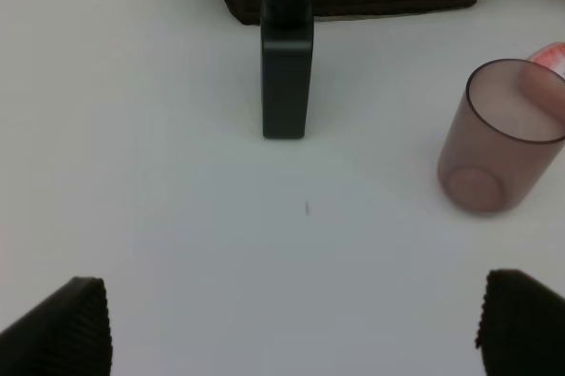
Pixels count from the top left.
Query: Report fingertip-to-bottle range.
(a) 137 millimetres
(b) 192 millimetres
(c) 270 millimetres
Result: (c)
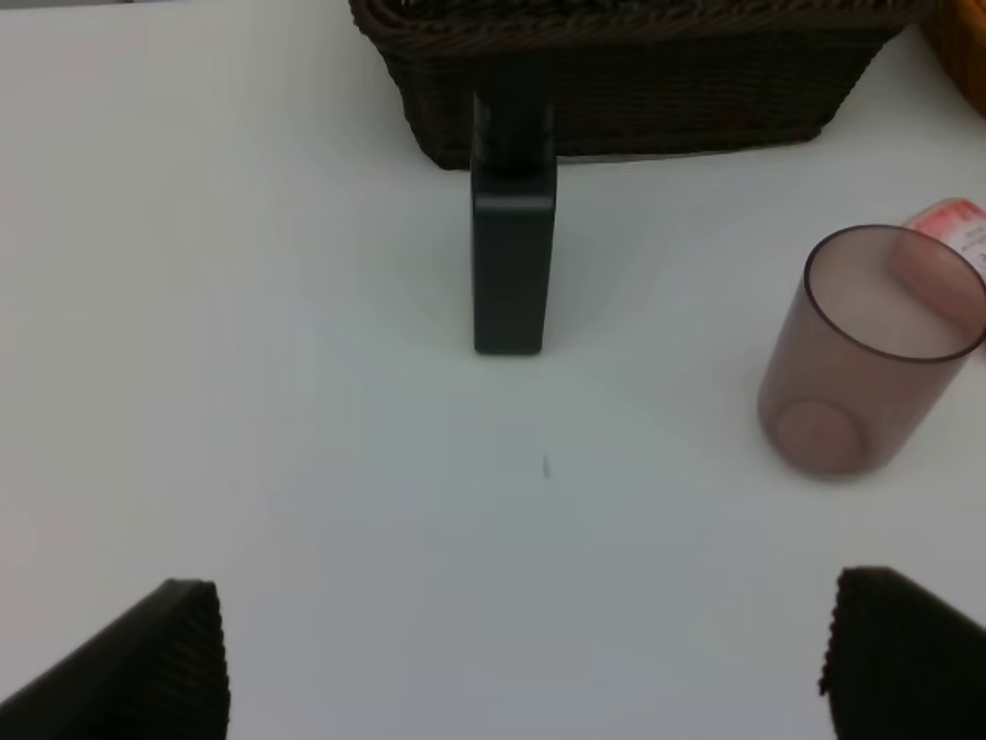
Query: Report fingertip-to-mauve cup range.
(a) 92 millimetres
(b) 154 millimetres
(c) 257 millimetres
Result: (c)
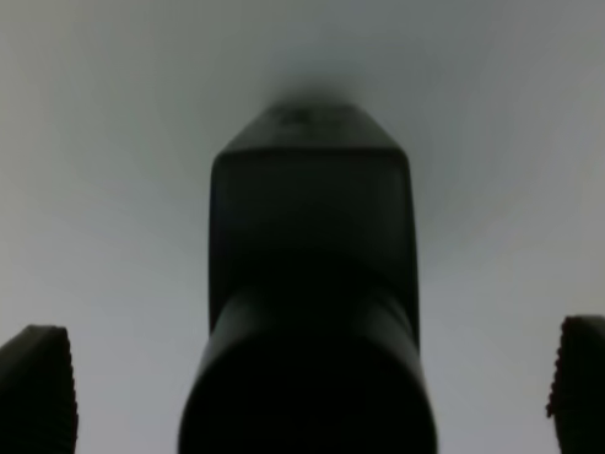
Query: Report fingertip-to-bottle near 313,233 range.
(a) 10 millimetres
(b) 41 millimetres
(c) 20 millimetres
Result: (c)
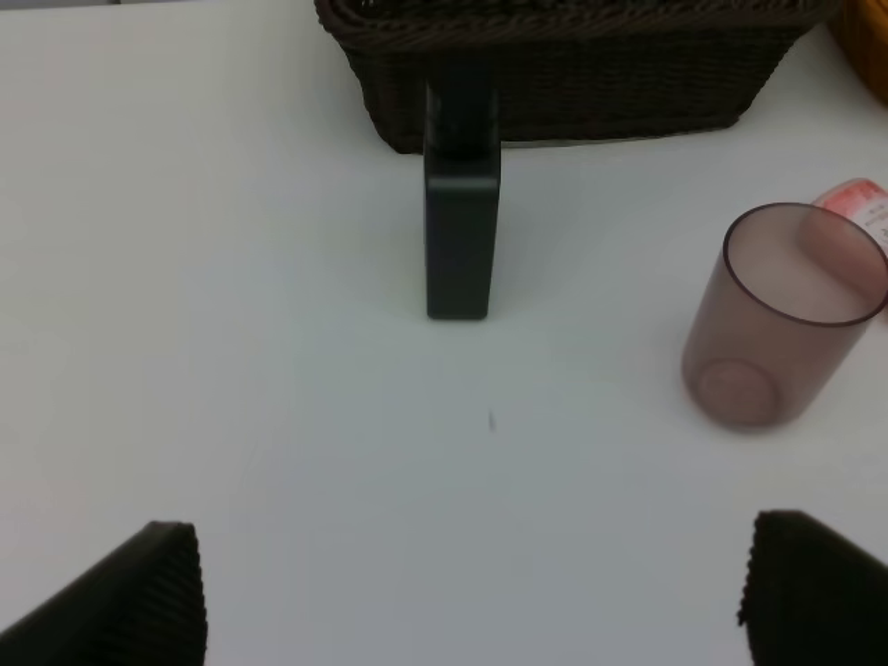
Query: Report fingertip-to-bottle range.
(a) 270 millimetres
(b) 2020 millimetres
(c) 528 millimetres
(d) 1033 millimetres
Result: (a)
